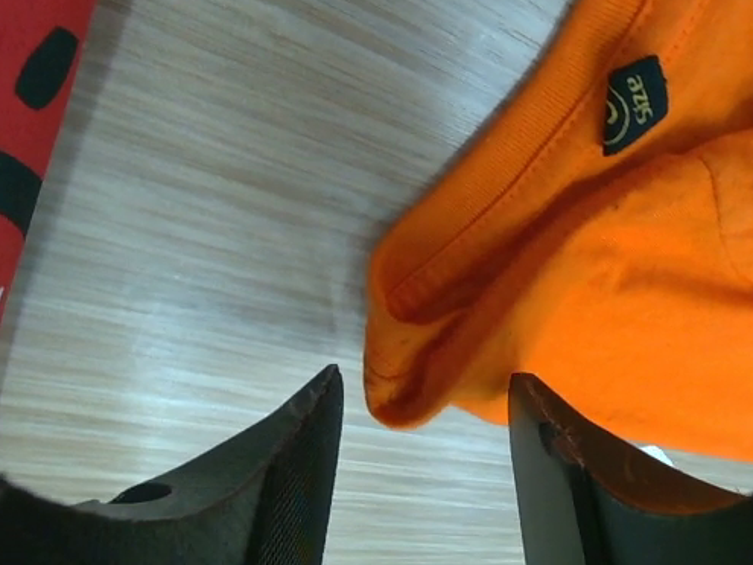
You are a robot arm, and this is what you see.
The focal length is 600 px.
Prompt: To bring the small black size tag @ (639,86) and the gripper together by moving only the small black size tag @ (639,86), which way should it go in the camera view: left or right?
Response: Left

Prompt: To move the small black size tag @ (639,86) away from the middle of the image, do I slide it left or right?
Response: Right

